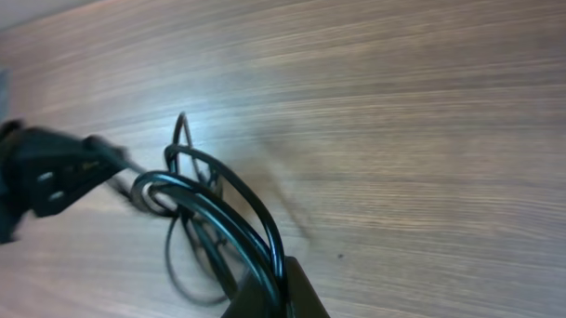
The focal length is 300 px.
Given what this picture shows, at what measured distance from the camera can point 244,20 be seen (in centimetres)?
42.6

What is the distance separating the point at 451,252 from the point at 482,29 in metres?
0.236

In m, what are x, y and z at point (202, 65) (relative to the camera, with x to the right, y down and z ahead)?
(-0.120, -0.138, 0.443)

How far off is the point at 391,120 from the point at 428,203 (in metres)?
0.097

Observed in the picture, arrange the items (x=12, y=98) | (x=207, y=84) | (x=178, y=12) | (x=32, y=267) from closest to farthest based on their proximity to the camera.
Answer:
(x=207, y=84) < (x=178, y=12) < (x=32, y=267) < (x=12, y=98)

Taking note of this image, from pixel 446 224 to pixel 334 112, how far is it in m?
0.171

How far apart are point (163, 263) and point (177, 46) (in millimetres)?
325

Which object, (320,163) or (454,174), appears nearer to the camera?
(454,174)

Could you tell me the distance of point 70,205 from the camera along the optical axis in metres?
0.262

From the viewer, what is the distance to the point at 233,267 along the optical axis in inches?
14.49

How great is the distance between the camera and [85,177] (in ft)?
0.866

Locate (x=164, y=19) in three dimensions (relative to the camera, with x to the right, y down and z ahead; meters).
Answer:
(-0.191, -0.226, 0.481)

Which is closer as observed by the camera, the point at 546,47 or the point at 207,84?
the point at 546,47

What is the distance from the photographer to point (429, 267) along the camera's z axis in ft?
1.014

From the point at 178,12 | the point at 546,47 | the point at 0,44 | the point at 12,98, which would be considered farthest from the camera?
the point at 0,44

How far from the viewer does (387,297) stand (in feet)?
1.047

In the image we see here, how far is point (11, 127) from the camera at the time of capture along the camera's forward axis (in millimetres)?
259

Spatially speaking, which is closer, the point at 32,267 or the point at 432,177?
the point at 432,177

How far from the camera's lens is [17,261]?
0.536m

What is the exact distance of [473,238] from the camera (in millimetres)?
299

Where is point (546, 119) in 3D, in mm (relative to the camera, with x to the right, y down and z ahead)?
(253, -38, 291)

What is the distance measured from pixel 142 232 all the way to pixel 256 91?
0.877ft

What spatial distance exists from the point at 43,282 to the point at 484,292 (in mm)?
649
